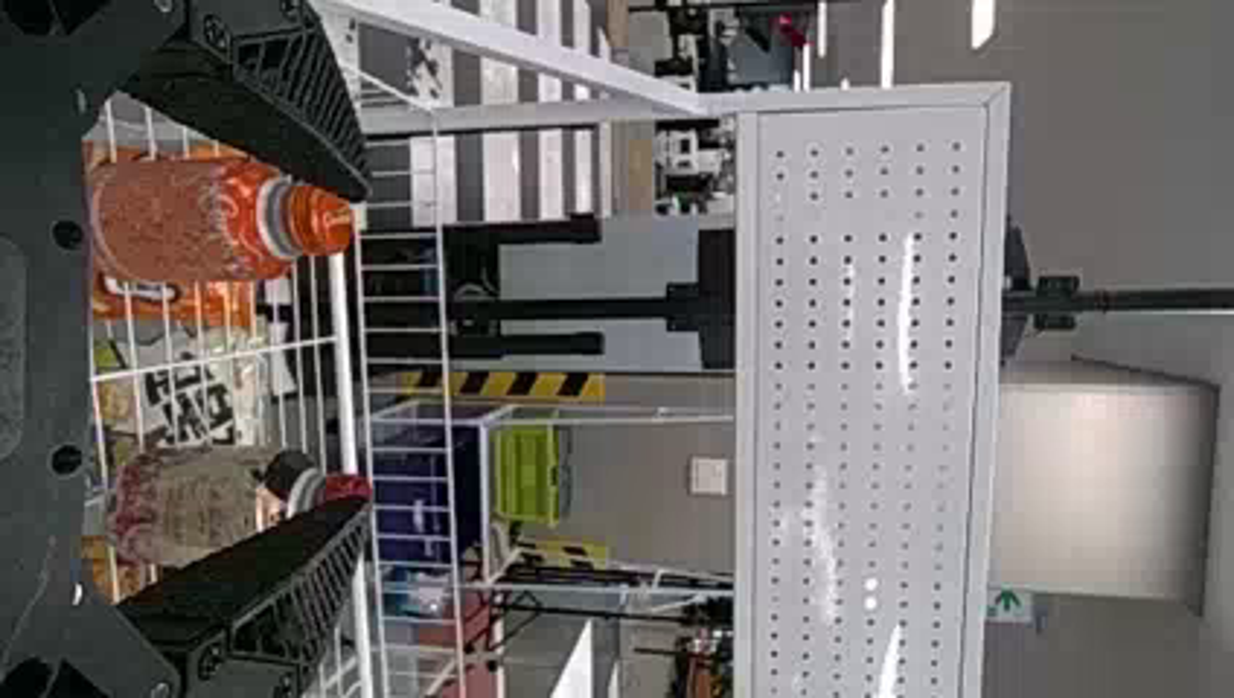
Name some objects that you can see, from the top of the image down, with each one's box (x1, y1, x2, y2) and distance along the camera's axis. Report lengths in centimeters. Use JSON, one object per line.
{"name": "white perforated metal panel", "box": [739, 105, 1004, 698], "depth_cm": 46.8}
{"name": "orange bottle", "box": [90, 157, 355, 282], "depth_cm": 29.9}
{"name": "green plastic crate", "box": [495, 428, 570, 526], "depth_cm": 197.0}
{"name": "clear bottle with red cap", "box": [108, 445, 373, 567], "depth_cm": 31.6}
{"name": "green exit sign", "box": [987, 587, 1036, 625], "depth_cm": 290.2}

